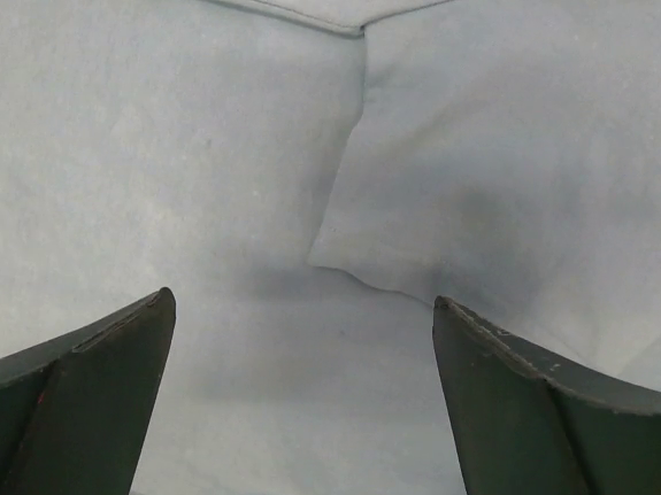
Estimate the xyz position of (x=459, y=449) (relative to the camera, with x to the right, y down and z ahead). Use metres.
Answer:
(0.035, 0.055, 0.122)

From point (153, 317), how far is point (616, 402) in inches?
4.44

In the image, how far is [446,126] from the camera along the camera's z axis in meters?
0.208

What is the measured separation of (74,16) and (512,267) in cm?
22.8

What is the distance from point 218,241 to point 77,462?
5.01 inches

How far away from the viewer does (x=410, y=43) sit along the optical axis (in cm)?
19.8

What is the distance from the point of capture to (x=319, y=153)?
0.205 metres

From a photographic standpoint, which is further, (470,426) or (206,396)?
(206,396)

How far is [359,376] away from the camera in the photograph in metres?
0.230

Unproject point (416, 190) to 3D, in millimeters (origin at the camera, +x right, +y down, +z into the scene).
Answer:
(40, -27, 213)

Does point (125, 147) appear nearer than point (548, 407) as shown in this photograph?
No

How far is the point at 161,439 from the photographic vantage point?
227 millimetres

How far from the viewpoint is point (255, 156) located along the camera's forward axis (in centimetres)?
20.2

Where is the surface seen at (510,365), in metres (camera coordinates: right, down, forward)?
(0.036, 0.023, 0.089)

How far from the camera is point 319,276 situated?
0.217 meters

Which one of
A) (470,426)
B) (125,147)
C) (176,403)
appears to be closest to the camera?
(470,426)

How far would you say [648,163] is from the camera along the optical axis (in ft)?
0.728

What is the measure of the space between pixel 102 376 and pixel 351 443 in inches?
6.67

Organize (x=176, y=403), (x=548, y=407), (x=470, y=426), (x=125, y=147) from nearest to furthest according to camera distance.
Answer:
(x=548, y=407) → (x=470, y=426) → (x=125, y=147) → (x=176, y=403)

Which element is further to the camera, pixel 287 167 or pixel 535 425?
pixel 287 167

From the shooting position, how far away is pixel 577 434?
0.215 ft

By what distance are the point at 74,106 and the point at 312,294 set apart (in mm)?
135

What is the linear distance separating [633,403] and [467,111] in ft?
0.548
